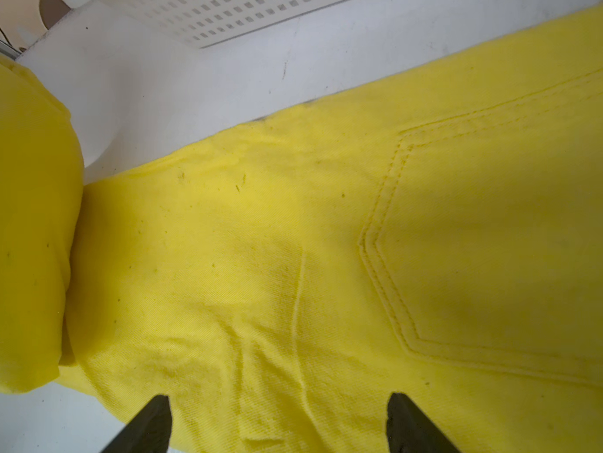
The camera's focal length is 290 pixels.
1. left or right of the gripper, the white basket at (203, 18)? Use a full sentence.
Horizontally, the white basket at (203, 18) is offset from the gripper to the left.
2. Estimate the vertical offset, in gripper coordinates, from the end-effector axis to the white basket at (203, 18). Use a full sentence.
The up/down move of the end effector in its own frame that lines it up with the white basket at (203, 18) is 13.9 centimetres up.
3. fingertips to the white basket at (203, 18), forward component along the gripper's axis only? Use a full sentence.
The along-axis distance from the fingertips to the white basket at (203, 18) works out to 23.3 centimetres.
